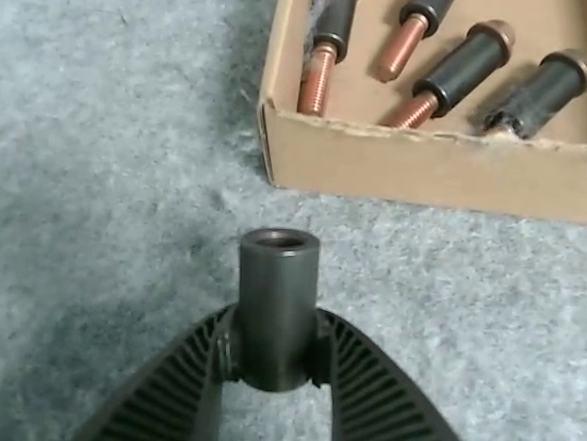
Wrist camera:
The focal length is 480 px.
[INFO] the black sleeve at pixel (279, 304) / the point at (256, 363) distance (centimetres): 1.7
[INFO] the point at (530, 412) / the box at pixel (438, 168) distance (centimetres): 8.1
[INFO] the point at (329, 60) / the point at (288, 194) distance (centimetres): 5.8
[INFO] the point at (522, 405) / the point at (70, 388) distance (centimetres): 14.1
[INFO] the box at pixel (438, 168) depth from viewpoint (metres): 0.152
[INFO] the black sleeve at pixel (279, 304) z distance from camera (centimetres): 10.9
